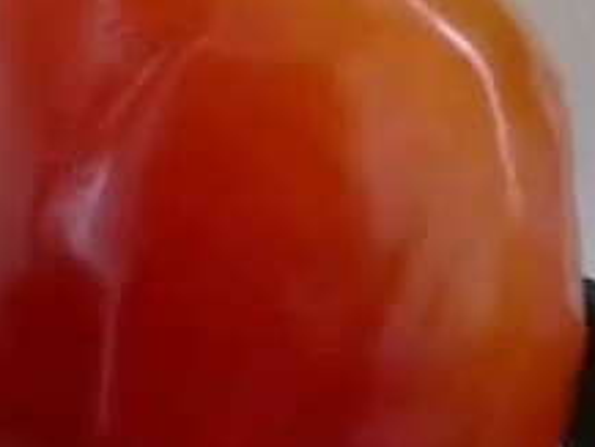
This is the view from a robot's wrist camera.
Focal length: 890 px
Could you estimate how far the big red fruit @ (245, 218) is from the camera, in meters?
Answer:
around 0.066 meters
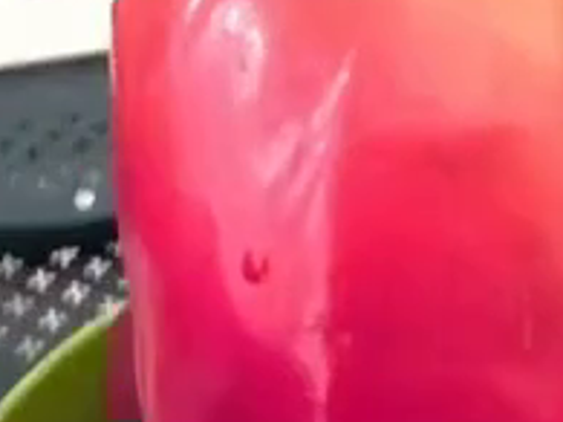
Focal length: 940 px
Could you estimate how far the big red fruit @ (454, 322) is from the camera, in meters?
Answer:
around 0.065 meters
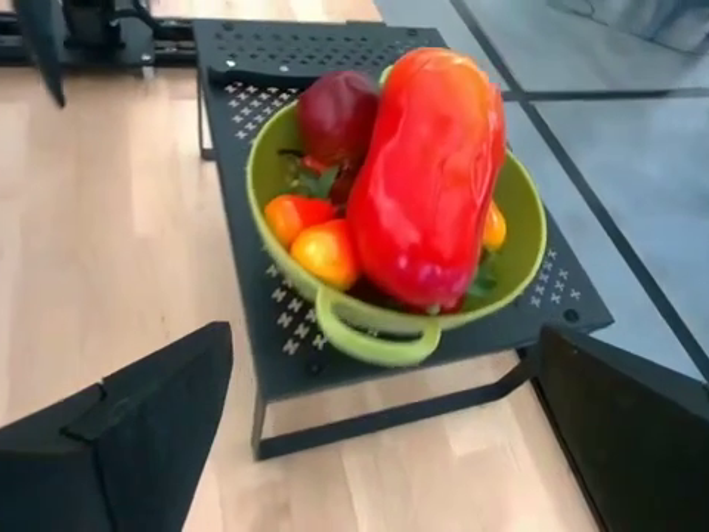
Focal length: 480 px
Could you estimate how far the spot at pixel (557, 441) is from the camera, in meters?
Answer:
around 0.426 meters
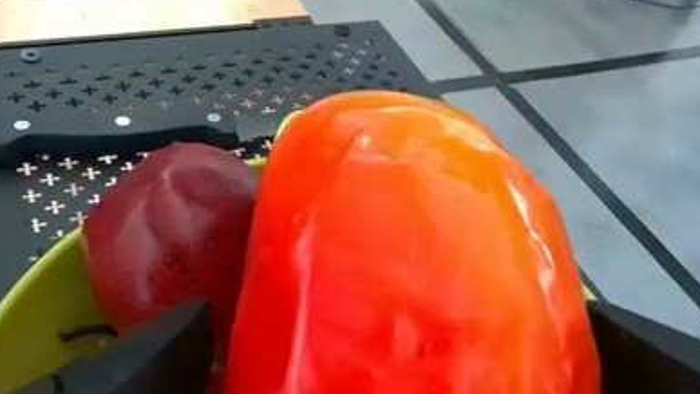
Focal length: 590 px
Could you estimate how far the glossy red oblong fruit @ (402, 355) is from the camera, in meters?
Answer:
around 0.073 meters
